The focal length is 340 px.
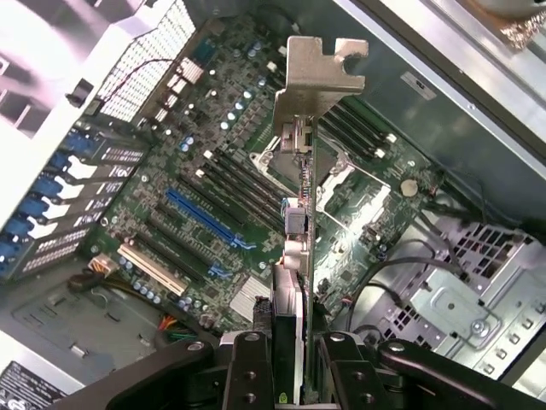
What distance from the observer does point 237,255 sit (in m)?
0.385

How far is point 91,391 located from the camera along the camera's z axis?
0.255ft

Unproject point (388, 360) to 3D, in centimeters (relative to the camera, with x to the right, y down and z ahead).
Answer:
(3.4, 4.4, 9.7)

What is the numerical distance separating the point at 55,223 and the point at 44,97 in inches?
7.04

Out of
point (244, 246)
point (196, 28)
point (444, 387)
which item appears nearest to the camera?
point (444, 387)

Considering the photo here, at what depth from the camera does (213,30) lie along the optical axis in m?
0.334

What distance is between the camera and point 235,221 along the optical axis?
373 millimetres

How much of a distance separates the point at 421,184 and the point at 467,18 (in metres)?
0.198

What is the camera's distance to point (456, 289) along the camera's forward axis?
0.312m

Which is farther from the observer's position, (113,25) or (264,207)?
(264,207)

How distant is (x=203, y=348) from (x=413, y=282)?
36.3 cm

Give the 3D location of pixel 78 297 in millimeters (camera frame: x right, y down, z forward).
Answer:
(-189, 86, 323)

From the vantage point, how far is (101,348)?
28.8cm

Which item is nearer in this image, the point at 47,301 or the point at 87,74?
the point at 87,74

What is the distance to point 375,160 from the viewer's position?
372 millimetres

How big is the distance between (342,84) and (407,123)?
26.5 centimetres

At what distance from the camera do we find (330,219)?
38.1cm

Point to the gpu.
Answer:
[300, 170]
